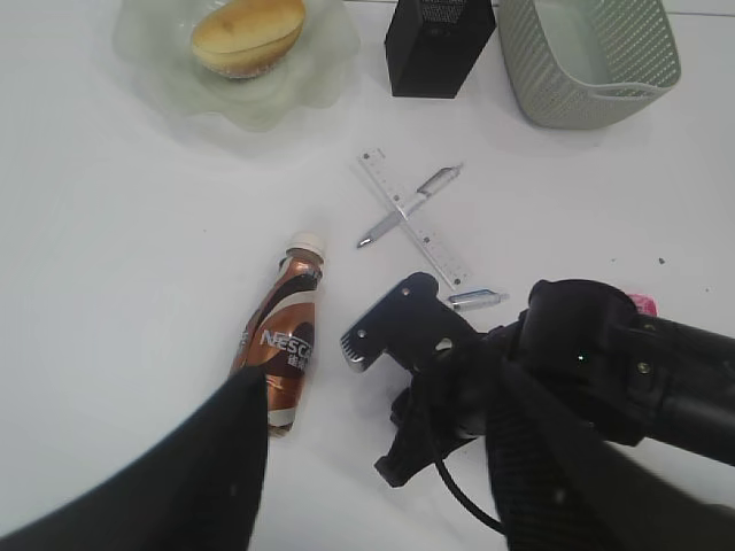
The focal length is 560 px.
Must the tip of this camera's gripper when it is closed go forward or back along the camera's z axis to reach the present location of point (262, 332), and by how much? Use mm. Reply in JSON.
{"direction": "forward", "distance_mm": 311}

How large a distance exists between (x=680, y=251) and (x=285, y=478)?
471 mm

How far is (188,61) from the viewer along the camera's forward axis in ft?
1.823

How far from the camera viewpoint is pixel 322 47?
1.867ft

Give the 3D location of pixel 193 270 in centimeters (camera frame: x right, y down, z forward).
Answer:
(-15.1, 1.2, 49.0)

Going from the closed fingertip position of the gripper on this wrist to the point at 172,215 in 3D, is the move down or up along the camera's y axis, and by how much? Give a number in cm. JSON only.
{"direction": "up", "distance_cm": 6.9}

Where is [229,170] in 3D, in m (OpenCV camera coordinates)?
(-0.130, -0.081, 0.530)

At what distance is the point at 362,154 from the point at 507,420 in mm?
483

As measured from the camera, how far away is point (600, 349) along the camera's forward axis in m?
0.263

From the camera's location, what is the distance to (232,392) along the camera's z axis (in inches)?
4.10

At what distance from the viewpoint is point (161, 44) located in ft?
1.757

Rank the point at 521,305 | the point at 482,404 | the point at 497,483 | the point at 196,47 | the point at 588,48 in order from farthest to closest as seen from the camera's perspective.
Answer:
the point at 588,48 → the point at 521,305 → the point at 196,47 → the point at 482,404 → the point at 497,483

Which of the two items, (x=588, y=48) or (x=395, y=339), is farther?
(x=588, y=48)

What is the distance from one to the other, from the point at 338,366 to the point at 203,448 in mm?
410

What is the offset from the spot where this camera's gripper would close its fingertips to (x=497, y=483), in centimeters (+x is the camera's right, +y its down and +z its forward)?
(2.3, 1.3, -0.8)

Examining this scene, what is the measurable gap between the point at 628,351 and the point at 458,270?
0.949 feet

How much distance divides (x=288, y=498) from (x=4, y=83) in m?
0.439

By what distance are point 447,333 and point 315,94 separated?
296 millimetres

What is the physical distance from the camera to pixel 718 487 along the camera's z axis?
1.749 ft

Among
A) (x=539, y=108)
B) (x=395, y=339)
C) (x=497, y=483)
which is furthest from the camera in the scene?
(x=539, y=108)

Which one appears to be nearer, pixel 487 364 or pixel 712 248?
pixel 487 364

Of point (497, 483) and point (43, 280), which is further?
point (43, 280)

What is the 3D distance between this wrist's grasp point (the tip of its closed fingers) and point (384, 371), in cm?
38.3

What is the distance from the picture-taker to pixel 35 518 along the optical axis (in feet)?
1.325

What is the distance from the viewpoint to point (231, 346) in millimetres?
475

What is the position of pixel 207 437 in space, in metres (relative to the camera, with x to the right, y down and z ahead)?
(-0.025, 0.028, 0.088)

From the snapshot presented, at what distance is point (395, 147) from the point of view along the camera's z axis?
0.581m
